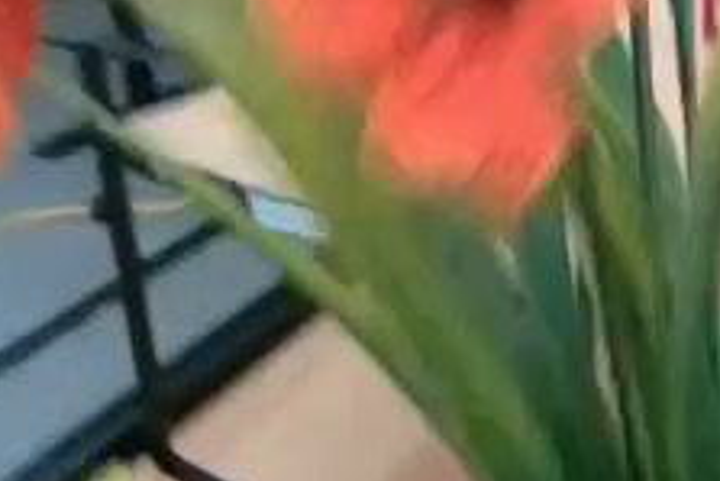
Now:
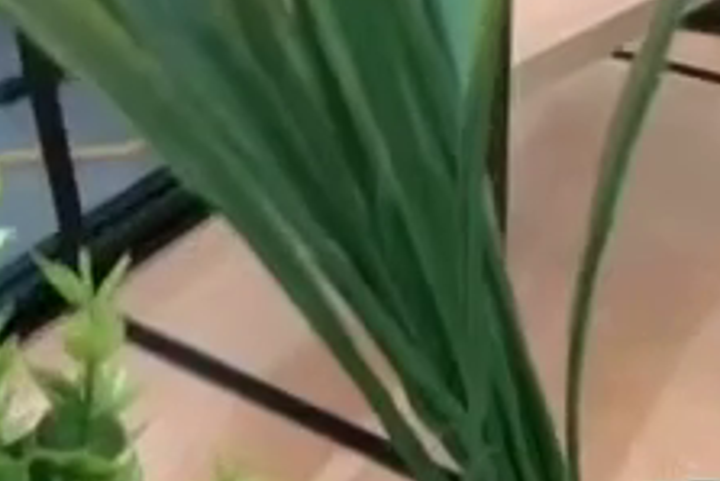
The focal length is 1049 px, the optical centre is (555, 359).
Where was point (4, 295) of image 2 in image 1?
[81, 444]
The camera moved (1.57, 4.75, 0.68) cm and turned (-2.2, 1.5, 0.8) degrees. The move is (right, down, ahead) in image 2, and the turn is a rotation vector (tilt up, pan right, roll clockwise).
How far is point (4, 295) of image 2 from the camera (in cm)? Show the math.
Same point in image 1: (81, 444)
Lens distortion: small
Without the rotation = (81, 444) rotated by (2.2, -1.5, -0.8) degrees = (50, 411)
Disparity in y = 411 − 295 = 116 px
Pixels from centre = 411 − 359 = 52 px
Depth = (focal length × move down − pixels from centre × move ahead) / disparity = (1049 × 4.75 − 52 × 0.68) / 116 = (4982.75 − 35.36) / 116 = 4947.39 / 116 = 42.6 cm
